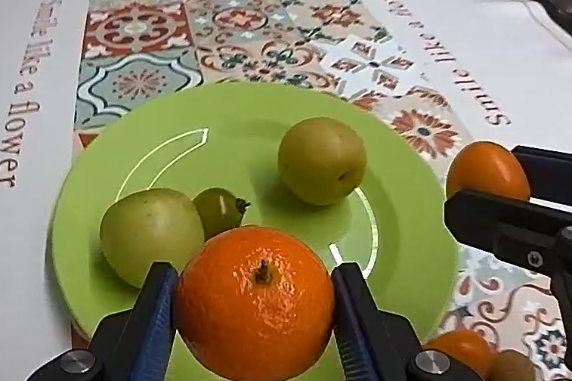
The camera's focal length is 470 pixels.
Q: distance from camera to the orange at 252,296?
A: roughly 94 mm
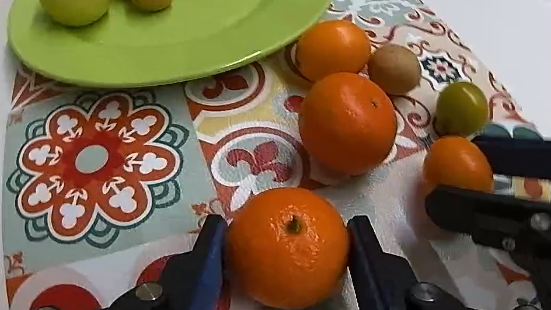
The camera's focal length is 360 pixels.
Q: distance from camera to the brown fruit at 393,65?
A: roughly 167 mm
